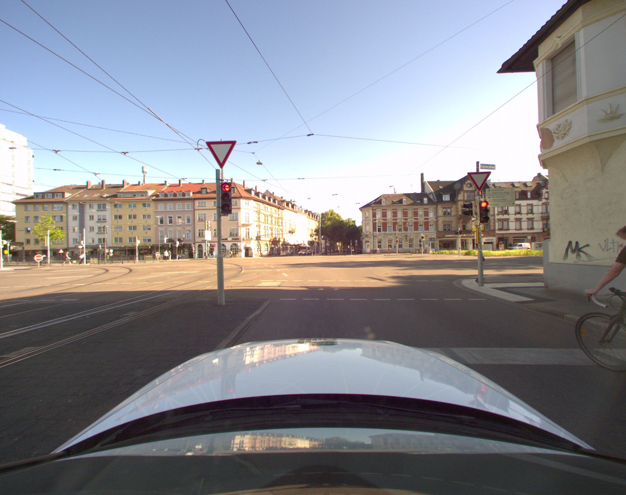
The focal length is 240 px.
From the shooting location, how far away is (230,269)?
57.1 ft

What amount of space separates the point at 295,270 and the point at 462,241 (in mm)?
54781

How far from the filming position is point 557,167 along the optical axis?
704cm

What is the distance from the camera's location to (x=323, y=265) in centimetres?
1942

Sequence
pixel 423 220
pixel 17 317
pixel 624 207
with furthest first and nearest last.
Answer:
pixel 423 220
pixel 624 207
pixel 17 317

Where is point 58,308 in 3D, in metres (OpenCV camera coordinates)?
(-6.53, 1.53, 6.22)

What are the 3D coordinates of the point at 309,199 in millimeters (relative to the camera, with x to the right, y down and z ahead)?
(-282, -3901, 19840)

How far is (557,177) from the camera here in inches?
285

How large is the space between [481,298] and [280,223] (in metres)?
69.4

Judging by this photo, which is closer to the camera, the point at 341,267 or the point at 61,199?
the point at 341,267

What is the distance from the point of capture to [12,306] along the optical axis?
652 centimetres

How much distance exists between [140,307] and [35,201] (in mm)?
83927

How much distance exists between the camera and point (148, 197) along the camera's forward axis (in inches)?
2302

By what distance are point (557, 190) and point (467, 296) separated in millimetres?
4167

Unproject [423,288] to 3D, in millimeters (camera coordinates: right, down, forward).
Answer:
(3988, 1465, 8741)

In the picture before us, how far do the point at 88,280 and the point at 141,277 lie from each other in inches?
90.3

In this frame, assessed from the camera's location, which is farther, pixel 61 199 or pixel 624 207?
pixel 61 199

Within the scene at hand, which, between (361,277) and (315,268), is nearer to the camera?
(361,277)

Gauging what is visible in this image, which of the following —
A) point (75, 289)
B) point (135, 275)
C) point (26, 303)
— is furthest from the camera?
point (135, 275)

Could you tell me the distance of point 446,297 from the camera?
23.9 ft

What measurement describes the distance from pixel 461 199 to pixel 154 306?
64605mm

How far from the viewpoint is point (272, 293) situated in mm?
7907

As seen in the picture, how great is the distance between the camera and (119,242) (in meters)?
59.2
